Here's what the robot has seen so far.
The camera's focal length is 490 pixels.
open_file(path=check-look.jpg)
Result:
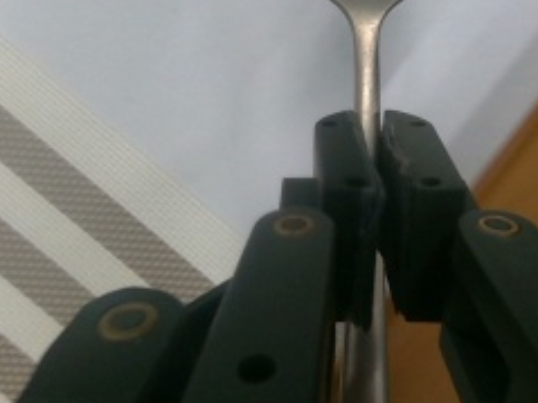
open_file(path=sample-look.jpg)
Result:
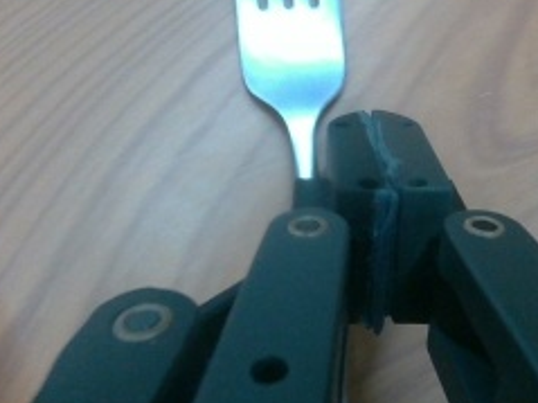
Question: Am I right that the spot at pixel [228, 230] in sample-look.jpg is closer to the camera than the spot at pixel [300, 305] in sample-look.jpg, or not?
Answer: No.

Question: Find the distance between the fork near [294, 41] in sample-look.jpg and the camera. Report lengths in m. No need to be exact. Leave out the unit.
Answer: 0.11

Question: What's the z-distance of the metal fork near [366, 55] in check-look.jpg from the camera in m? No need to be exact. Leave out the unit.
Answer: 0.11

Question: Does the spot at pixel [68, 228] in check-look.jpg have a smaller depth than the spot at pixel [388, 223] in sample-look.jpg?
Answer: No.

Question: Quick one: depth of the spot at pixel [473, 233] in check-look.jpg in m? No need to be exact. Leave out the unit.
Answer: 0.07

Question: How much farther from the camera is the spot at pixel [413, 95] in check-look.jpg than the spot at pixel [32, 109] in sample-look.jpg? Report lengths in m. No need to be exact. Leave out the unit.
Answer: 0.03

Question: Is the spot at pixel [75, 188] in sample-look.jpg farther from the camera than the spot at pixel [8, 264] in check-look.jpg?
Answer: No.

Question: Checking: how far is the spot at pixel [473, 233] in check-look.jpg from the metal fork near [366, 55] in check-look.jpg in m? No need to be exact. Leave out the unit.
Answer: 0.05

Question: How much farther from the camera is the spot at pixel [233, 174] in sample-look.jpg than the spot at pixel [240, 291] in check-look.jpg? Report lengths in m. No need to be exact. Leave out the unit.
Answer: 0.05

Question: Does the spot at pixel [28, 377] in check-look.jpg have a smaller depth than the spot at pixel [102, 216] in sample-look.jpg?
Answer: No.

